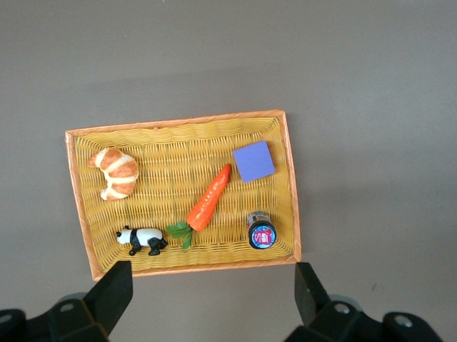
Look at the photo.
The along-axis distance from the fingertips to the panda works out to 36.4cm.
To reach the basket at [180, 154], the hand has to go left.
To reach the panda, the hand has to go left.
In the wrist view, the vertical jog that puts the tool tip in line with the basket is 6.6cm up.
The distance from the camera to the basket is 55.0cm.
